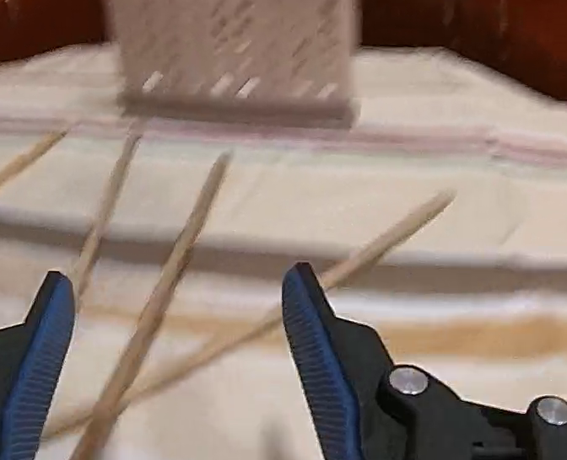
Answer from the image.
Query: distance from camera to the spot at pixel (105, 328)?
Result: roughly 21 cm
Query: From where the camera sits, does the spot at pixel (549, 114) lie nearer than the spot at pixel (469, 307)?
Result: no
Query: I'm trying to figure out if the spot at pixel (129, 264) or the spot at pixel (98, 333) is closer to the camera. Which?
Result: the spot at pixel (98, 333)
